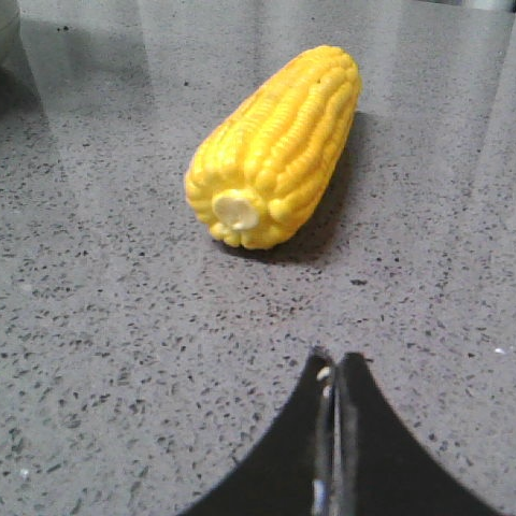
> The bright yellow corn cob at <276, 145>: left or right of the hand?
Left
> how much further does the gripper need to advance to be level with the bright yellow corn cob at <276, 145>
10.2 cm
